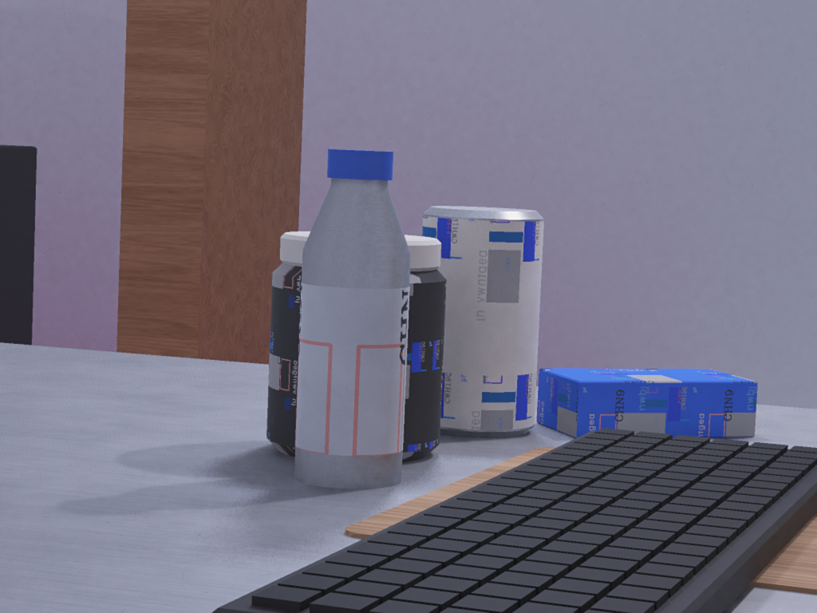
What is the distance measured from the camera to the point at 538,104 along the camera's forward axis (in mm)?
5170

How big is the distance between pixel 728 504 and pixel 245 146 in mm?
2037

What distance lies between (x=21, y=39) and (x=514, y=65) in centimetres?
136.9

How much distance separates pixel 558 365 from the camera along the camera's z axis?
17.355ft

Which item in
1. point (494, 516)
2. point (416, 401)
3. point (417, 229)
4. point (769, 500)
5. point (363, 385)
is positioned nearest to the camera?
point (494, 516)

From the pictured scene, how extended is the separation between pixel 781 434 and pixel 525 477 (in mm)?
337

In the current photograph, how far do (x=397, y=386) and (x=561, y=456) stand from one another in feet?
0.264

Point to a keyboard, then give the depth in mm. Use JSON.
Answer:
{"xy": [576, 535], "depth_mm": 706}

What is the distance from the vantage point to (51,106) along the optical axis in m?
4.395

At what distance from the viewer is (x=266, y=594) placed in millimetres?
595

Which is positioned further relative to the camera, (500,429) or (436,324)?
(500,429)

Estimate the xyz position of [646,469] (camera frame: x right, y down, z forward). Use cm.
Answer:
(10.4, 7.1, 86.0)

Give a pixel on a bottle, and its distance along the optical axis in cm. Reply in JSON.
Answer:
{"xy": [353, 330], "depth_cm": 88.1}

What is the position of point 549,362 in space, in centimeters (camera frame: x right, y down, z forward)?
(37.7, 15.1, 527.1)

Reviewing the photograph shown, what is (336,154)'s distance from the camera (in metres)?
0.888

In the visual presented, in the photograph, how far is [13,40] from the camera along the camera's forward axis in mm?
4330

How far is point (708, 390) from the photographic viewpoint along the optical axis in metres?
1.090

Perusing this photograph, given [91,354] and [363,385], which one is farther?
[91,354]

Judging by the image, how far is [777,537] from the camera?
758 mm
